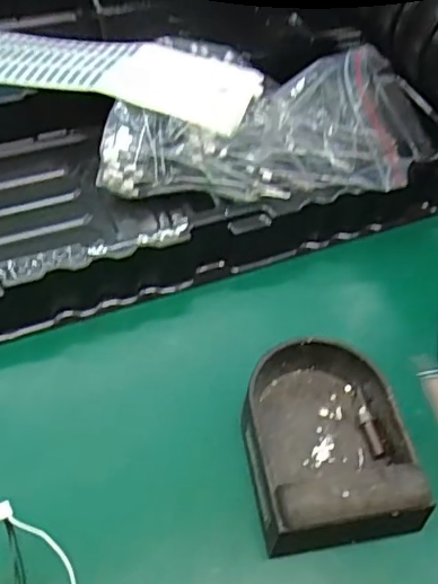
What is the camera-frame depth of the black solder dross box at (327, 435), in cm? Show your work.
Edge pixels: (307, 338), (349, 544)
Real span parallel to the image plane ≈ 10.6 cm
Span in pixels = √((349 − 307)² + (544 − 338)²) = 210 px
Focal length ≈ 640 px
Depth = focal length × real span / span in pixels = 640 × 10.6 / 210 = 32.3 cm
